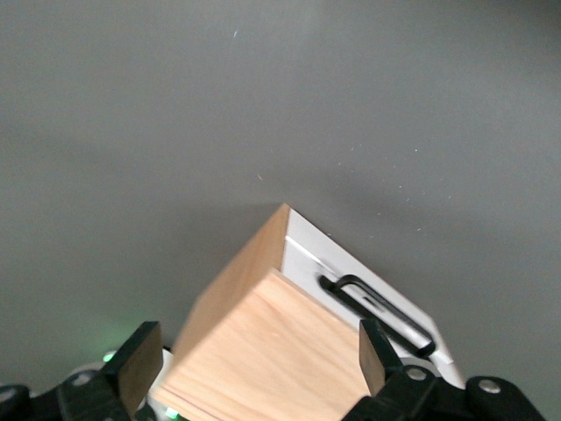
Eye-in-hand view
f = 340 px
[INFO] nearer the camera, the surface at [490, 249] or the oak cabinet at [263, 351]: The oak cabinet at [263, 351]
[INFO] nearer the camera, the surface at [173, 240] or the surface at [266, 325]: The surface at [266, 325]
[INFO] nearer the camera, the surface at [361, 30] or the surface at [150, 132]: The surface at [361, 30]
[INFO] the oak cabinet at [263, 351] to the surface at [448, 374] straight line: 27.0 cm
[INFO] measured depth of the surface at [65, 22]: 47.0 cm
